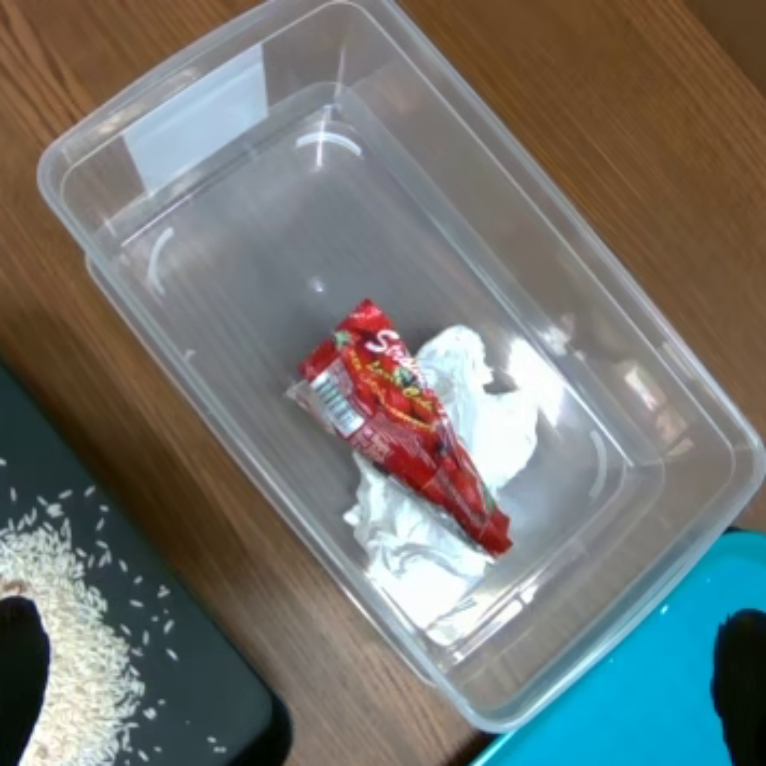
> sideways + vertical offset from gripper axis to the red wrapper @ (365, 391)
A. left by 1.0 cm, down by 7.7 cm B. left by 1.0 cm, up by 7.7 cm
A
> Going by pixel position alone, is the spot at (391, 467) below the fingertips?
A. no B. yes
A
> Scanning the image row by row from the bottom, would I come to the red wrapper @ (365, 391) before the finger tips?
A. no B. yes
A
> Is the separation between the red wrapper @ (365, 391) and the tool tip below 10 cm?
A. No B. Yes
A
